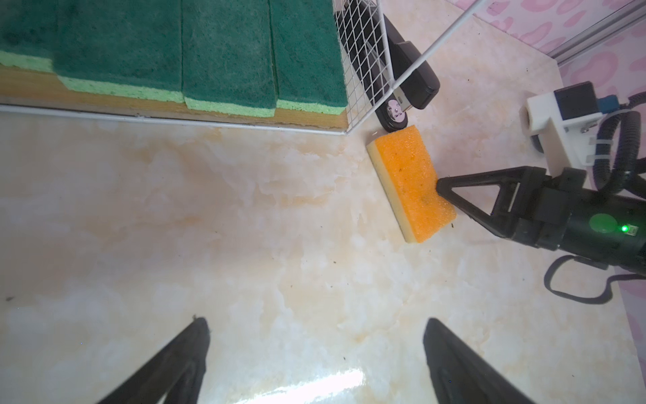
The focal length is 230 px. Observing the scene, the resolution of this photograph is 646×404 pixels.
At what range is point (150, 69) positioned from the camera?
157mm

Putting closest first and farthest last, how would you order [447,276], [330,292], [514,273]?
[330,292] → [447,276] → [514,273]

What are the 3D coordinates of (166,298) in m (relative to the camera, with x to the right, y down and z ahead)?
(-0.107, 0.066, 0.164)

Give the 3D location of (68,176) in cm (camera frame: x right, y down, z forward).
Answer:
(-17.1, -1.7, 15.6)

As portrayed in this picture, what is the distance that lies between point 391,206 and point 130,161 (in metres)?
0.248

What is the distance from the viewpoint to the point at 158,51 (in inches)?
6.38

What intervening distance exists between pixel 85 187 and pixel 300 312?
18.4 centimetres

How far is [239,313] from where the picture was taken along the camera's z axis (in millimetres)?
180

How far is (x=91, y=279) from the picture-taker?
0.151 meters

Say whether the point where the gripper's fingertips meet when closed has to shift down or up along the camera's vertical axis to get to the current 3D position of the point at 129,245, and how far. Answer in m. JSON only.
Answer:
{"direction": "up", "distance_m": 0.022}

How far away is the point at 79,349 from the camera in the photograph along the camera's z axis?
142 mm

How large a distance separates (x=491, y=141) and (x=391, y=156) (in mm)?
235

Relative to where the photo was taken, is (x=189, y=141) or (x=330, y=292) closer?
(x=189, y=141)

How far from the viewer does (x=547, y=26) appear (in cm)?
49.5

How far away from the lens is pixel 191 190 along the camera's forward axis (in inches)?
7.24

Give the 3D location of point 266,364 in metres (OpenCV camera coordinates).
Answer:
(-0.038, 0.121, 0.181)

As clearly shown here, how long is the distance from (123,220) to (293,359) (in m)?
0.166

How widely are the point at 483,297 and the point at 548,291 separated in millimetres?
151

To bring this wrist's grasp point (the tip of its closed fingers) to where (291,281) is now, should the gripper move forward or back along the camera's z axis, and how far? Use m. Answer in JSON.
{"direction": "forward", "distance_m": 0.107}

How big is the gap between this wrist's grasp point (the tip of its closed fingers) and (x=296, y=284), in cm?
11.0

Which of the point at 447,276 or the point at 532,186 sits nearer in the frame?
the point at 532,186

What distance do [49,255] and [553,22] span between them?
2.830 ft

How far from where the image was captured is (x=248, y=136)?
21.1 cm

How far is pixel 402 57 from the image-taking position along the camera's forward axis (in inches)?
9.32

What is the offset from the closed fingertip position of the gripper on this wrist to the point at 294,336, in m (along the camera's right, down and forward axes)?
(-0.016, 0.056, 0.099)

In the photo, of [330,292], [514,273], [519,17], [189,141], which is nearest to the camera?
[189,141]

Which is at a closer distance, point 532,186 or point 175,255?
point 175,255
